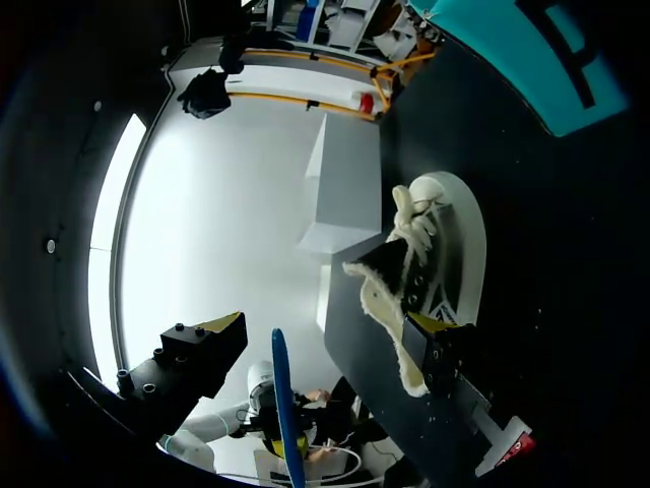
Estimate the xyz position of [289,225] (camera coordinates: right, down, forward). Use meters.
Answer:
(-0.270, -0.120, 1.648)

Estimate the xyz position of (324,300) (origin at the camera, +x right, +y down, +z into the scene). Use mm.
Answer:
(-2, 437, 1532)

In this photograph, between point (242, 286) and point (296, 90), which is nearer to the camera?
point (242, 286)

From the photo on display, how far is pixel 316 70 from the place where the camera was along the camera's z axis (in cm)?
156.6

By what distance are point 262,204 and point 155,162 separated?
122.6cm

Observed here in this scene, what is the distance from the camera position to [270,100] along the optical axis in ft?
5.660

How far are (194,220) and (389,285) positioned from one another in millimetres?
1760

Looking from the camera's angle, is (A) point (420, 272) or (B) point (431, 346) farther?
(A) point (420, 272)

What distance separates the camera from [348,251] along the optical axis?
627 millimetres

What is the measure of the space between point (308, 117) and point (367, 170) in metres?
1.670

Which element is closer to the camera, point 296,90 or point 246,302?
point 246,302

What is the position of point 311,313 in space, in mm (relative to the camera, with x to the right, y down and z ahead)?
(-106, 573, 1619)

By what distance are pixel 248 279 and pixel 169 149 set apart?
57.55 inches

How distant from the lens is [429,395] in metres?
0.203

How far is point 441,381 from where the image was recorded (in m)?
0.061

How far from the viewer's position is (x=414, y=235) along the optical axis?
0.623 ft

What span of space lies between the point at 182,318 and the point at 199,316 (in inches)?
7.08

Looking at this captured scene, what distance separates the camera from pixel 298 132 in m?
1.736

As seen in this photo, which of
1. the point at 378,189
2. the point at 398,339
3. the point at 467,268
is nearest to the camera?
the point at 467,268

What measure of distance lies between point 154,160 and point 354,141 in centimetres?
205.6

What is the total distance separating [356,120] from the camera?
0.478m

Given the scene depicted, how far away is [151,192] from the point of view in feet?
4.753

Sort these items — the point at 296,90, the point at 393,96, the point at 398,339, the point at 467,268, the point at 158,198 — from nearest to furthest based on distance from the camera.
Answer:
the point at 467,268 → the point at 398,339 → the point at 158,198 → the point at 393,96 → the point at 296,90
